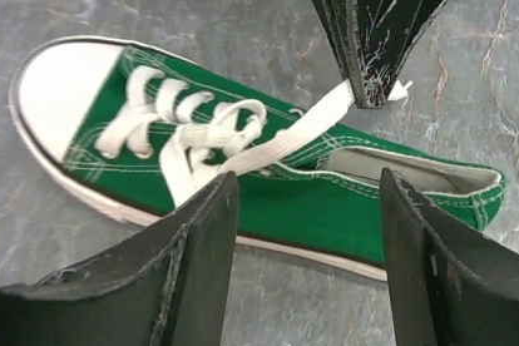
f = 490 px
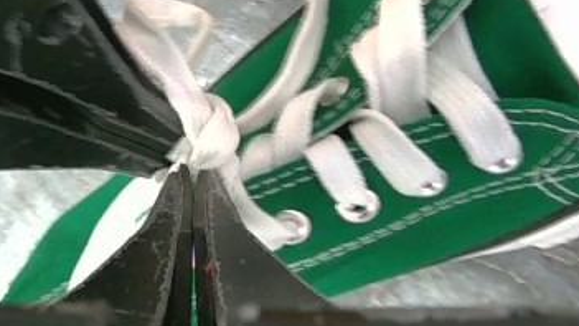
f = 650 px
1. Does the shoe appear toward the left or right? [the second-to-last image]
left
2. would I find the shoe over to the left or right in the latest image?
right
